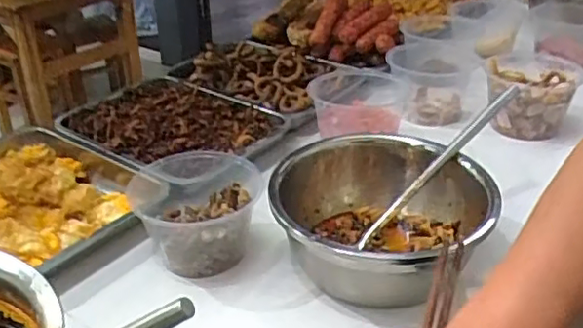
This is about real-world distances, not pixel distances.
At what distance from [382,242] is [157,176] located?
0.335 m

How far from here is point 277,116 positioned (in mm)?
1067

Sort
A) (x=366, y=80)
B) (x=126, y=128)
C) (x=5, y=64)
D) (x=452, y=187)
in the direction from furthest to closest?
(x=5, y=64) > (x=366, y=80) > (x=126, y=128) > (x=452, y=187)

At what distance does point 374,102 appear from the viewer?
1.316 meters

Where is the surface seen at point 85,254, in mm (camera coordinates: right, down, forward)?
(-263, 115, 792)

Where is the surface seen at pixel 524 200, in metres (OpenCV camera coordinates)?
(0.356, 0.056, 0.952)

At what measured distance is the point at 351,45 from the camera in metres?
1.348

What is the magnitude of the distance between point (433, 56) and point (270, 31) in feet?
1.287

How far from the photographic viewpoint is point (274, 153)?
3.398 feet

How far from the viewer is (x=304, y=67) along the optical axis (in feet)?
4.079

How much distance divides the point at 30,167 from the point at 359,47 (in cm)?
72.6

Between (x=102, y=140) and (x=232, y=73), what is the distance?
34.5cm

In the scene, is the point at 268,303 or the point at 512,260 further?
the point at 268,303

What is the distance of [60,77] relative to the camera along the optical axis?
2719mm

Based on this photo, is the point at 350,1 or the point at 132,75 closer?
the point at 350,1

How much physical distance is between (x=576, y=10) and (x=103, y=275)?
124.4 centimetres

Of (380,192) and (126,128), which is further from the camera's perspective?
(126,128)

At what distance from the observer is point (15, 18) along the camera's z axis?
2.254 metres

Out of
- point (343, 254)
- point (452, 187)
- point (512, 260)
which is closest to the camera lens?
point (512, 260)

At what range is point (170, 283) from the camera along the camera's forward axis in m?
0.778

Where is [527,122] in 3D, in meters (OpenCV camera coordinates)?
(0.409, -0.072, 1.075)

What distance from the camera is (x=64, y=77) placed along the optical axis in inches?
107.48

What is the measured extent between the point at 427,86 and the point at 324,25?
298 millimetres
